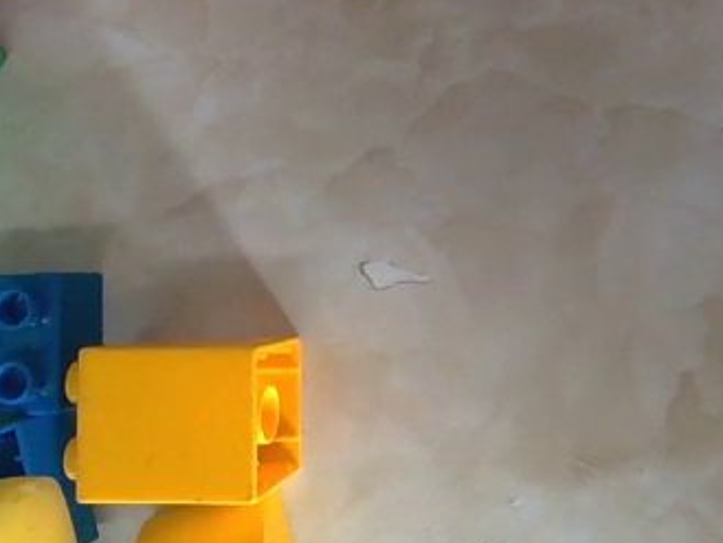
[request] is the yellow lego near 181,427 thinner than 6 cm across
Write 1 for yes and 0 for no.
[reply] 1
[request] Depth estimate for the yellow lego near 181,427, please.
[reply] ~17.6 cm.
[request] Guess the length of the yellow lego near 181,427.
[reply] ~4.8 cm.
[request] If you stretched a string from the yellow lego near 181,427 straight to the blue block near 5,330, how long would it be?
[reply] ~5.3 cm.
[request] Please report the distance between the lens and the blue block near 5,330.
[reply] ~19.4 cm.
